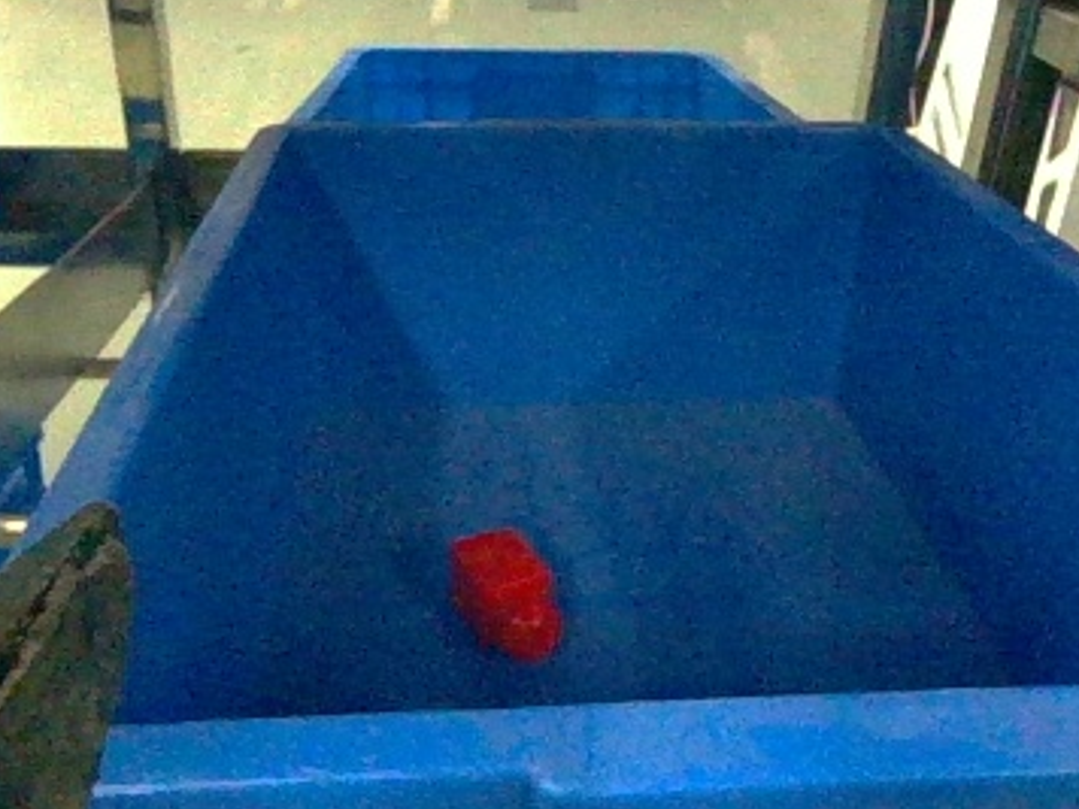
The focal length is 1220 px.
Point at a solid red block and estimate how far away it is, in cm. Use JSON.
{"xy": [501, 583], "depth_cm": 50.1}
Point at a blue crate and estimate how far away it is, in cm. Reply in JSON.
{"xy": [859, 465], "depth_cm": 66.0}
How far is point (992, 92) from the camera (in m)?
1.04
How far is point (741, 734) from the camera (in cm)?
22.6
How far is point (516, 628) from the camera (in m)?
0.50
